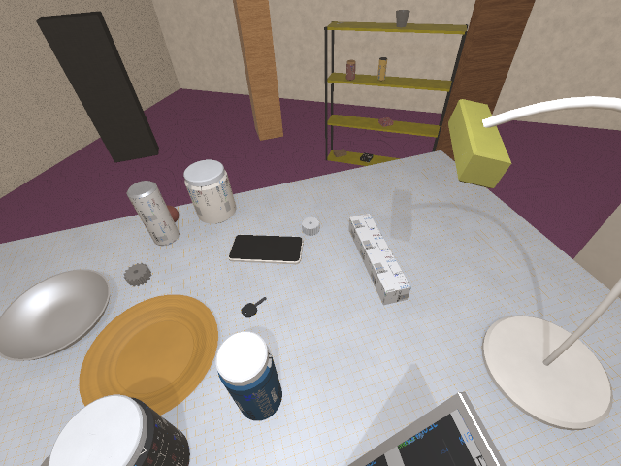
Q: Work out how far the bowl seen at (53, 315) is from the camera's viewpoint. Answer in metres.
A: 0.540 m
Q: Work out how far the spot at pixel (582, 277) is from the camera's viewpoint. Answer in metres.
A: 0.555 m
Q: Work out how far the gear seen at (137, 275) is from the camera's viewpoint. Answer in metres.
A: 0.577 m
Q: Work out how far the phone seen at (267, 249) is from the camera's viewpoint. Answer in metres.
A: 0.625 m
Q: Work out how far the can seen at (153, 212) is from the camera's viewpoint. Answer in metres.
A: 0.590 m
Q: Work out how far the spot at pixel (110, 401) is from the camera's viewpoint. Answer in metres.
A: 0.309 m
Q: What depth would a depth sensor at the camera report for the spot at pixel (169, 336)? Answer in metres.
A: 0.503 m
